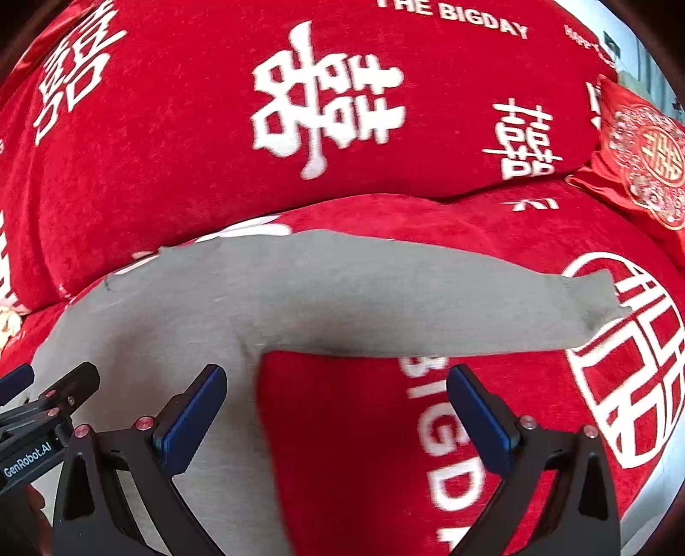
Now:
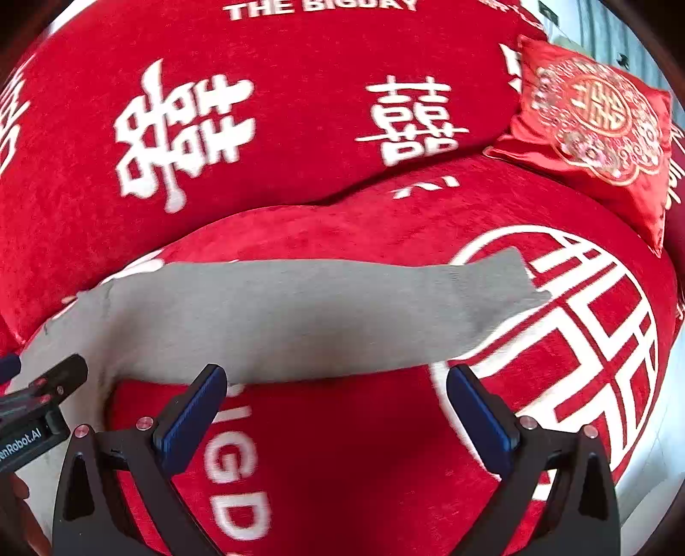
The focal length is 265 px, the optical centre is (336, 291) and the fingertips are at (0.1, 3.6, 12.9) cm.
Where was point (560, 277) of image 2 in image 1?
[633, 298]
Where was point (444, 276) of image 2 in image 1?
[562, 284]
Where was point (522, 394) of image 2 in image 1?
[612, 381]
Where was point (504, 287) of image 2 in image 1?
[602, 299]
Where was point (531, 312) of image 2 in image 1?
[617, 321]
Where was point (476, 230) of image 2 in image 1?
[577, 250]
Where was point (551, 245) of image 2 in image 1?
[626, 272]
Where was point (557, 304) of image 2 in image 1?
[632, 318]
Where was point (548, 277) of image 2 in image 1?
[626, 297]
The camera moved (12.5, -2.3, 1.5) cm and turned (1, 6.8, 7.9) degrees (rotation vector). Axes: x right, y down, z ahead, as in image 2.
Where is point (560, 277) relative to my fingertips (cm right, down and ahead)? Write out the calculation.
In image 1: (633, 298)
Lens distortion: too large to triangulate
Depth ≈ 18.9 cm
Right of the camera ≈ 22.0 cm
Down from the camera ≈ -1.4 cm
Offset = (right, down, depth) - fingertips = (22.0, -1.4, 18.9) - (0.1, 3.6, 12.9) = (21.9, -5.0, 6.0) cm
Between the fingers? no
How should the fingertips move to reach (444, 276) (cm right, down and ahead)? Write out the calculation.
In image 1: (562, 284)
Lens distortion: too large to triangulate
Depth ≈ 23.2 cm
Right of the camera ≈ 10.1 cm
Down from the camera ≈ -1.4 cm
Offset = (right, down, depth) - fingertips = (10.1, -1.4, 23.2) - (0.1, 3.6, 12.9) = (10.0, -5.0, 10.3) cm
Between the fingers? no
